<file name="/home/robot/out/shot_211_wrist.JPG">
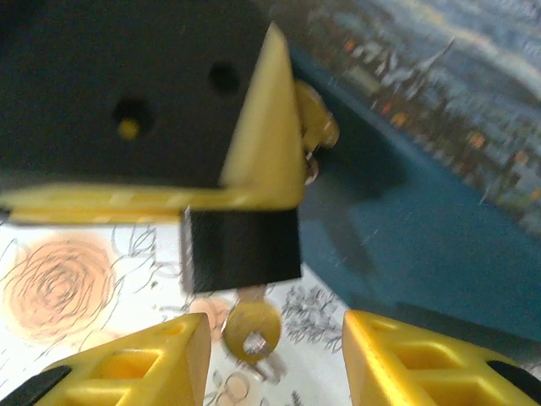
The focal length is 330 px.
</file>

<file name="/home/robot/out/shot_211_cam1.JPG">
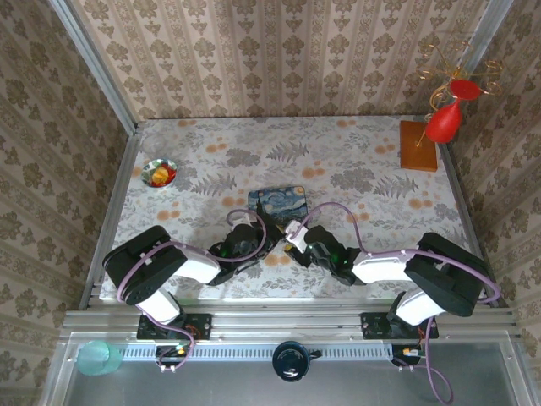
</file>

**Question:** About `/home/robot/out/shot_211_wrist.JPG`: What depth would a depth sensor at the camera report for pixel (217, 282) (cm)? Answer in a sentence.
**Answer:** Pixel (217, 282) sits about 6.3cm away.

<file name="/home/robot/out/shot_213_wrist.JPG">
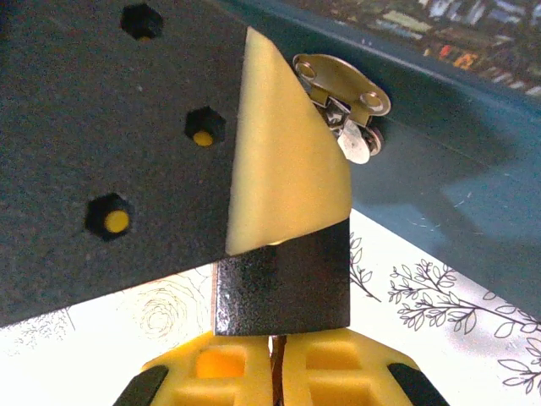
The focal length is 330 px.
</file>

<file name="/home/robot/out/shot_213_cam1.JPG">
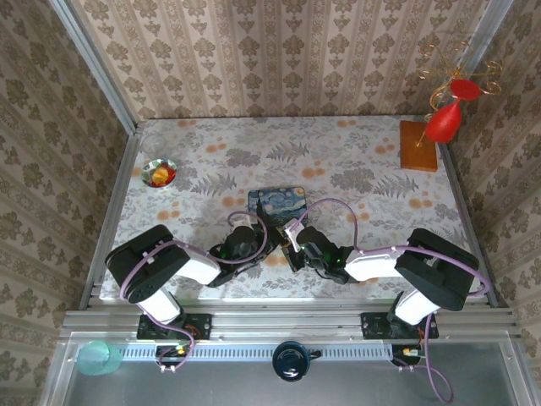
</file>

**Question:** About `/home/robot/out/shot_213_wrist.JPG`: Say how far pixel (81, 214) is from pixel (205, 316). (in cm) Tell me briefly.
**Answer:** Estimated: 9.2cm.

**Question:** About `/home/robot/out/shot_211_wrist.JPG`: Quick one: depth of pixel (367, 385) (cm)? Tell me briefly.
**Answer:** About 7.2cm from the camera.

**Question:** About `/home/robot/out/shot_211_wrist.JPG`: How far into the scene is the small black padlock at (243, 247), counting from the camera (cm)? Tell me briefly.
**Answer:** 6.7cm from the camera.

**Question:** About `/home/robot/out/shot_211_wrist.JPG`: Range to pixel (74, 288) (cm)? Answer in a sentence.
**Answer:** I'd estimate 12.3cm.

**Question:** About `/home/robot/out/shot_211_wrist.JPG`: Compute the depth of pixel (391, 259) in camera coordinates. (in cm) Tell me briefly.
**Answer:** 9.6cm, roughly.

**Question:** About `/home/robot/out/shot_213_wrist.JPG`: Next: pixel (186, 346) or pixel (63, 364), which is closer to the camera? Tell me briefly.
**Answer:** Pixel (186, 346).

